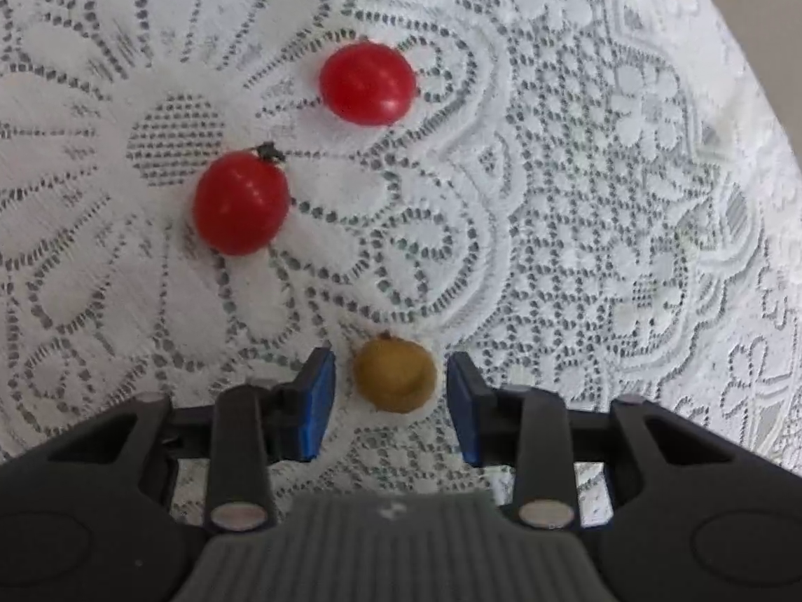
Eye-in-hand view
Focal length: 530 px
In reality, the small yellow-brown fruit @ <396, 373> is 0.031 meters wide.
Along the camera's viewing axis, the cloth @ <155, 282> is 0.166 meters out.
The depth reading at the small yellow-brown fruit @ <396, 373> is 0.172 meters.
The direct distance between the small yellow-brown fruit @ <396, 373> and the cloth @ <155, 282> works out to 0.087 meters.
